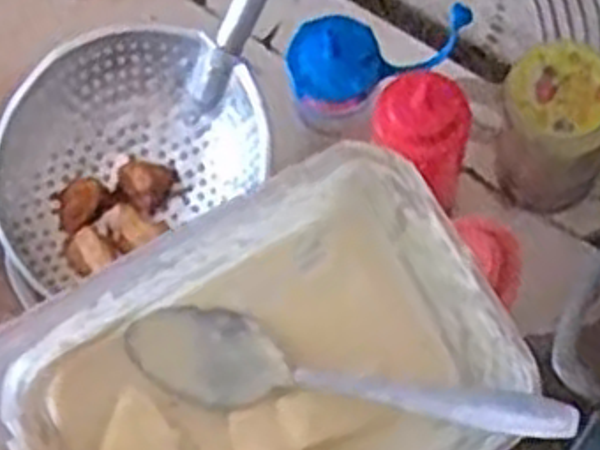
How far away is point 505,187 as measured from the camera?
34.71 inches

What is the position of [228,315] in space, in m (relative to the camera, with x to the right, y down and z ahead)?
(-0.028, 0.035, 0.458)

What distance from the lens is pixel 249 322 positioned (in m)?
0.456

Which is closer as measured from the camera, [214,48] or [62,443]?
[62,443]

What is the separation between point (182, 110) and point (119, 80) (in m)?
0.048

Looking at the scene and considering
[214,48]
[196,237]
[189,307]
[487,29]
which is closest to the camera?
[196,237]

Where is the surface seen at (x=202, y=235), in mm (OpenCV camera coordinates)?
(-34, 4, 407)

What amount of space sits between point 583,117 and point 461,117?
0.075 metres

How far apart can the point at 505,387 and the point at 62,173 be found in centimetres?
49.7

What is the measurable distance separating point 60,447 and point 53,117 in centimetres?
42.0

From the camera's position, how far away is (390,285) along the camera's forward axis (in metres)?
0.453

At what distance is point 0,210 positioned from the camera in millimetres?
826

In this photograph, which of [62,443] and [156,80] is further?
[156,80]

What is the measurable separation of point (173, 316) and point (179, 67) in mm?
376

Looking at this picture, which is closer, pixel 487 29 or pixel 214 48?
pixel 214 48

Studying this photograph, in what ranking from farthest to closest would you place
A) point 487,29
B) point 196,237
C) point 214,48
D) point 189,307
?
point 487,29 → point 214,48 → point 189,307 → point 196,237

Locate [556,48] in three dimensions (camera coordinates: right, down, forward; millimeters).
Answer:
(161, -111, 737)

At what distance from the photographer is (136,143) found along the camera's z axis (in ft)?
2.711

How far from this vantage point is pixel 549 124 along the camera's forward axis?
71.9 centimetres

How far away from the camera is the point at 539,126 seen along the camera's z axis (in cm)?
72.2

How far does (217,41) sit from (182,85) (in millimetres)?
48

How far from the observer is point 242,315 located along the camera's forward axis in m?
0.458

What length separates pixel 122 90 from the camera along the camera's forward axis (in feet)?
2.676
